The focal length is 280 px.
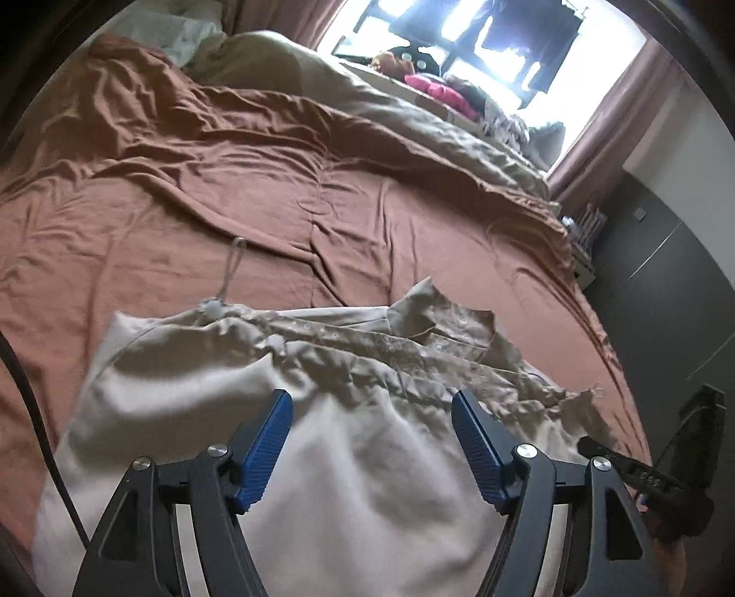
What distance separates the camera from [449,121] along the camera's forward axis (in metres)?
1.16

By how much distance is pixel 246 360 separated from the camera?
0.615 ft

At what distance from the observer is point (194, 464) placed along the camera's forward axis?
62mm

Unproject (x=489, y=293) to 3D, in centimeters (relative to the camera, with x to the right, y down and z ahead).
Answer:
(19.7, -4.2, 43.6)

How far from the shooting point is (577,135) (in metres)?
1.07

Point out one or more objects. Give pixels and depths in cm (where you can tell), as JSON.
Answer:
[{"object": "cream garment", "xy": [321, 441], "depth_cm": 18.7}, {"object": "bright window", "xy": [459, 41]}, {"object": "thin strap", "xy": [231, 271], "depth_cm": 25.5}, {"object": "tan duvet", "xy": [413, 123], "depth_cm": 72.8}, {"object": "rust-brown bedspread", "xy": [206, 206], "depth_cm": 29.4}, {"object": "black cable", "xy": [27, 391]}]

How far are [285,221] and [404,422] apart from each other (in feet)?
0.91

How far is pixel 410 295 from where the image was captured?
10.91 inches

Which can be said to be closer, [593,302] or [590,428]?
[590,428]

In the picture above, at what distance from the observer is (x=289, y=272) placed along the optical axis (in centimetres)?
28.6

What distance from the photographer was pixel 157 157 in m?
0.30

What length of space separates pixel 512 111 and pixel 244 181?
183.1cm

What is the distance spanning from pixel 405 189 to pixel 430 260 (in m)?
0.23

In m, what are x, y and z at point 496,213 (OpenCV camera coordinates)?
(0.335, -0.276, 0.654)

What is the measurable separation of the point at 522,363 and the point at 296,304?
279 millimetres

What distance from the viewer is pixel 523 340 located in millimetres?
396

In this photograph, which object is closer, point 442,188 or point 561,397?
point 561,397

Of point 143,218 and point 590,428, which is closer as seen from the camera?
point 143,218
